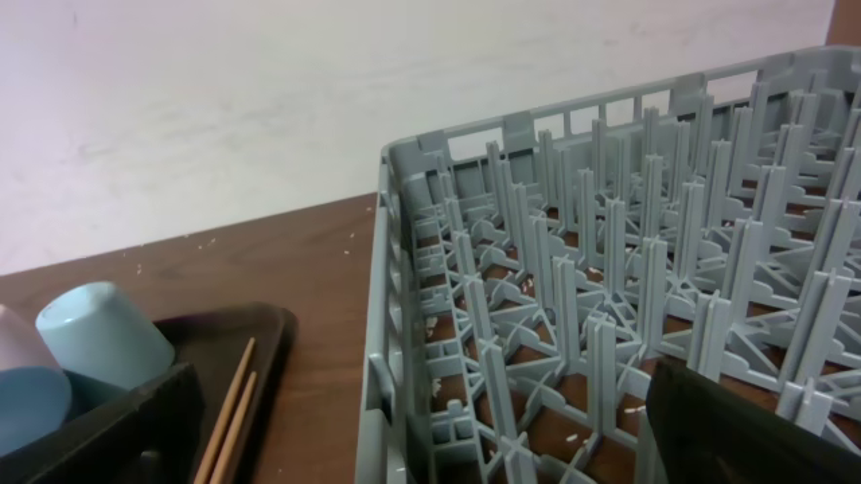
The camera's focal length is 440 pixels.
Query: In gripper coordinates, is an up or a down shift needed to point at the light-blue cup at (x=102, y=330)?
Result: Down.
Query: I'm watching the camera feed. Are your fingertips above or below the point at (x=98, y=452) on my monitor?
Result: Above.
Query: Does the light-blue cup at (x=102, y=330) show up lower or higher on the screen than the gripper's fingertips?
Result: Higher.
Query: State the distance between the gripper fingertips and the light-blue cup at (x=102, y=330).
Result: 13.8 inches.
